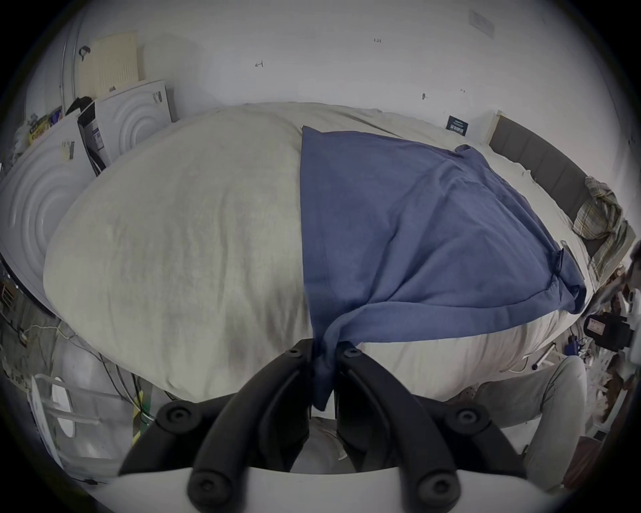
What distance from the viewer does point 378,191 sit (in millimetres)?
233

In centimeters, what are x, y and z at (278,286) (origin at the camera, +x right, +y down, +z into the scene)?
(-3.5, 2.4, 15.2)

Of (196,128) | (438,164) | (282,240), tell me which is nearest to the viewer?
(282,240)

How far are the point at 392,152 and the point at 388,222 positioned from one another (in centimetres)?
21.5

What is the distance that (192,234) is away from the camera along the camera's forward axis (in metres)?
0.175

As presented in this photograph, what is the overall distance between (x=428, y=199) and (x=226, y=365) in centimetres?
29.3

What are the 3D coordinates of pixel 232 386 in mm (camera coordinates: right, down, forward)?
(-67, 98, 113)

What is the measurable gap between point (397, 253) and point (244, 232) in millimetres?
152

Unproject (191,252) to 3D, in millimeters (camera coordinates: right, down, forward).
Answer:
(-130, -5, 163)

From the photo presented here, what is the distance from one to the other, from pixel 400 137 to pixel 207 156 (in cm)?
48.1

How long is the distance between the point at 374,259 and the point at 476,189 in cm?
32.6

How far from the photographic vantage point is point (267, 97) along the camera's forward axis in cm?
83.0

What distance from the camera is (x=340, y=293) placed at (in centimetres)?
14.7

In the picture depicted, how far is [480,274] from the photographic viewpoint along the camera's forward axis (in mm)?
167

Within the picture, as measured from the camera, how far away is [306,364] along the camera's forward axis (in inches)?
3.17

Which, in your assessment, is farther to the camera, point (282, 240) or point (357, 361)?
point (282, 240)

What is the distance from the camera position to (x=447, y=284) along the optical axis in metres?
0.159

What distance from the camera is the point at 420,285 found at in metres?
0.155

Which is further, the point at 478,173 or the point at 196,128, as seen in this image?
the point at 196,128

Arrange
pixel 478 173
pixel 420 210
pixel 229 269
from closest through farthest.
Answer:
pixel 229 269 < pixel 420 210 < pixel 478 173

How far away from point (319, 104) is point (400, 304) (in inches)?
38.91

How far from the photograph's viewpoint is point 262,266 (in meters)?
0.161

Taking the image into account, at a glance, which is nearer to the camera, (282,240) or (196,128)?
(282,240)
